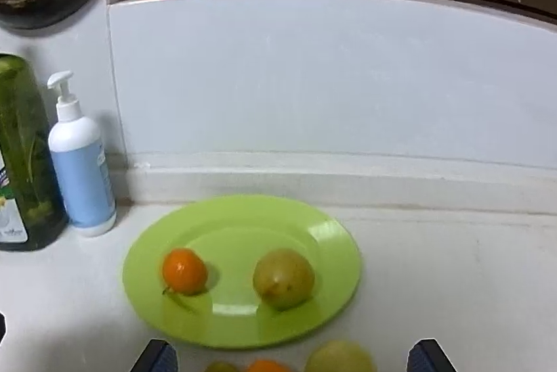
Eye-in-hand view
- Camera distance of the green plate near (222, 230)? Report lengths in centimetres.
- Maybe 43 cm.
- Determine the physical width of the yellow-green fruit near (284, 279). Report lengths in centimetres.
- Looks like 5 cm.
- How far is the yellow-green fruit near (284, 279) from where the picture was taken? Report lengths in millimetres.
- Roughly 313 mm.
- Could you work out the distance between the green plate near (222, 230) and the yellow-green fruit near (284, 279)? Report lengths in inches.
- I get 6 in.
